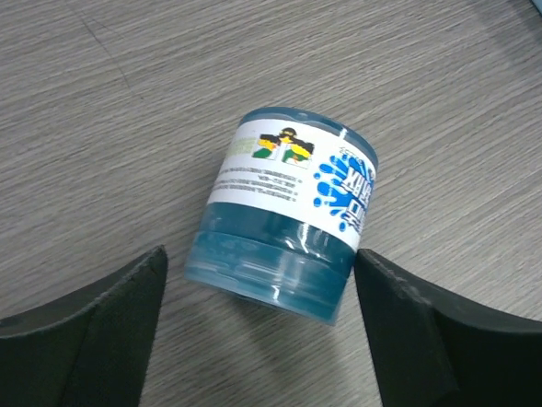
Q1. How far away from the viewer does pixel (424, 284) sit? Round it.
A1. around 0.10 meters

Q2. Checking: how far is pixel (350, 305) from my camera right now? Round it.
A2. around 0.18 meters

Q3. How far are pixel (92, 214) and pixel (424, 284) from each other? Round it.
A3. around 0.15 meters

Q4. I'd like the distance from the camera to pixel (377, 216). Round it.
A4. around 0.19 meters

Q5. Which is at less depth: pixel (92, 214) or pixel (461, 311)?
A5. pixel (461, 311)

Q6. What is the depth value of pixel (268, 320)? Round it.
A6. around 0.17 meters

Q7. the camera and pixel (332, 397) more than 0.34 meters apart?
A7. nope

